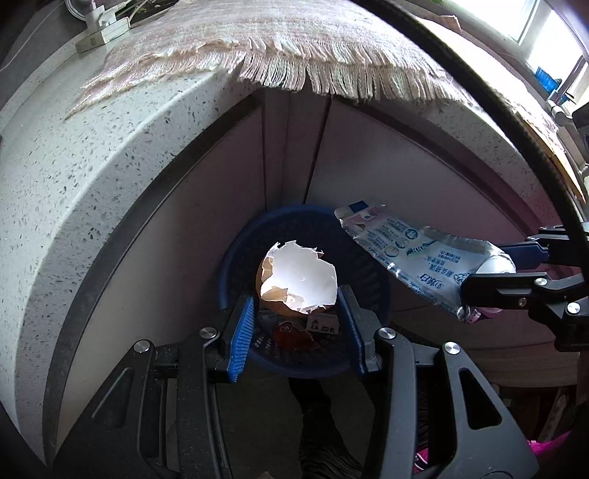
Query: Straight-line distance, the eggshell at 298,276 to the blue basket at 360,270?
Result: ~30.5 centimeters
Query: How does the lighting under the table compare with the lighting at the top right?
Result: Dim below, bright at top right
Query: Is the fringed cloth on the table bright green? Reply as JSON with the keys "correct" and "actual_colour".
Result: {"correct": false, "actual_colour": "pale pinkish beige"}
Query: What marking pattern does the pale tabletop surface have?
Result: Small dark speckles
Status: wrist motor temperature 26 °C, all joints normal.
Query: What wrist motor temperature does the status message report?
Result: The wrist motor temperature is reported as 26 °C.
